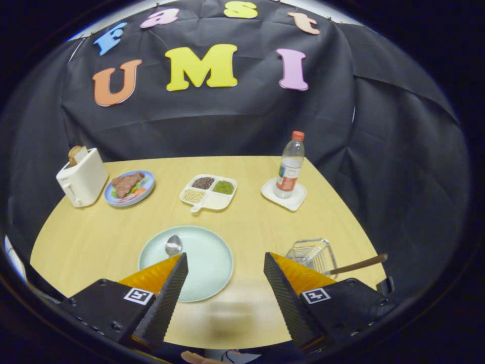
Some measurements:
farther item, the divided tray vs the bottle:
the divided tray
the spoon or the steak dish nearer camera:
the spoon
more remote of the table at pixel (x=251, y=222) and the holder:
the table
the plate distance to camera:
0.310 m
